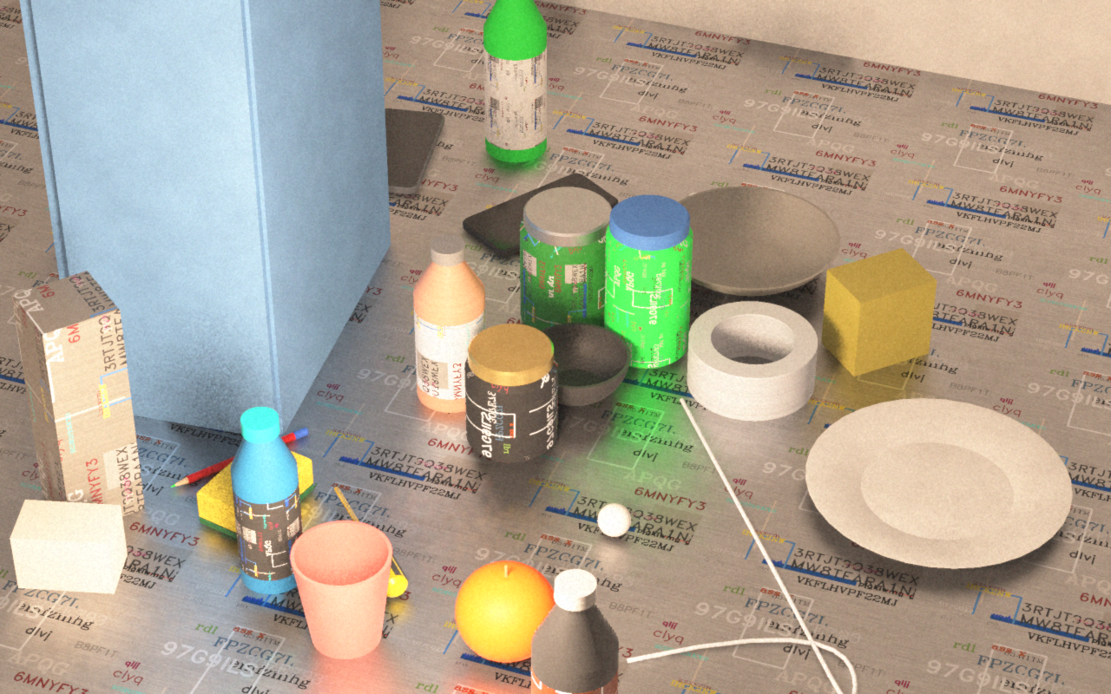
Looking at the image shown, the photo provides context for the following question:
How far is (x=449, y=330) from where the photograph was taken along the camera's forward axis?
7.216 ft

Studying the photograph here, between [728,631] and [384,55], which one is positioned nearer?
[728,631]

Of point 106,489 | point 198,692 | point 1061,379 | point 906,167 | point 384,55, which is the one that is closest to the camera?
point 198,692

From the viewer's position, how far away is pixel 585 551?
6.907ft

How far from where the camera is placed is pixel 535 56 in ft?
8.26

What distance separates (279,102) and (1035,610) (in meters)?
0.74

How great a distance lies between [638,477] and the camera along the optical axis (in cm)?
218.2

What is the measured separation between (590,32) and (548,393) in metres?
0.74

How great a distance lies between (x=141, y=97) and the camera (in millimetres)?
2040

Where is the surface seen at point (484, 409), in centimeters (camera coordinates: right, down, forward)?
(-6.1, 5.3, 216.3)

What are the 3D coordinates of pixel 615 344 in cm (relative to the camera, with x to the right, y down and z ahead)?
(5.5, -0.2, 228.2)

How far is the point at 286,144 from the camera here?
6.932ft

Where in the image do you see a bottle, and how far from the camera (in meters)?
[446,324], 2.195 meters

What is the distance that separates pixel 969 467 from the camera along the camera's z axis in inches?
86.14

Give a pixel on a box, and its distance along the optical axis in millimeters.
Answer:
[79, 393], 2044 millimeters

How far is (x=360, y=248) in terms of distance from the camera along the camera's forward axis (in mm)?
2369

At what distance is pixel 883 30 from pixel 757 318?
558mm

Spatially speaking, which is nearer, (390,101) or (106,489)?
(106,489)

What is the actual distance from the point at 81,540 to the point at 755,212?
2.585 feet
